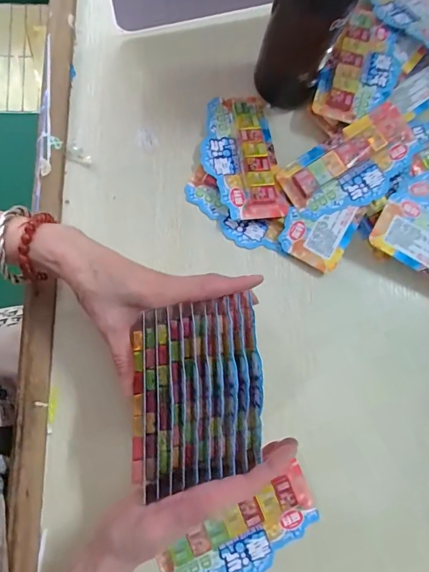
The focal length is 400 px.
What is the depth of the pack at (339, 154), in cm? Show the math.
Endpoints: (285, 194), (404, 116)
True size ≈ 14.5 cm
Size in pixels = sqrt((404 - 285)^2 + (194 - 116)^2) = 142 px
Depth = focal length * true size / size in pixels = 400 * 14.5 / 142 = 40.8 cm
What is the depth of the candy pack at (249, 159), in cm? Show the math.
Endpoints: (222, 98), (253, 220)
True size ≈ 13.0 cm
Size in pixels = sqrt((253 - 222)^2 + (220 - 98)^2) = 126 px
Depth = focal length * true size / size in pixels = 400 * 13.0 / 126 = 41.3 cm
